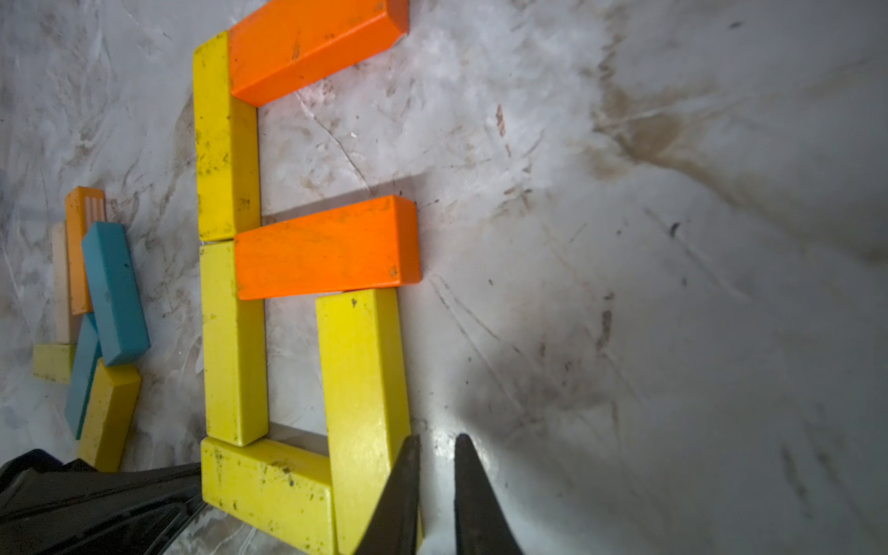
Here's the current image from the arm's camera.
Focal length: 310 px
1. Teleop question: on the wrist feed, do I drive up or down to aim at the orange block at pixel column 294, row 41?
up
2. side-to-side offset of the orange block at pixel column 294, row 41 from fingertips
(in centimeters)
5.8 centimetres left
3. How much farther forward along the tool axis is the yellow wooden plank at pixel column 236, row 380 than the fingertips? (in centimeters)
4.4 centimetres
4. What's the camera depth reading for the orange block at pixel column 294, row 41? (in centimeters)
12.4 centimetres
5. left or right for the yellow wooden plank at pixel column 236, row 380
left
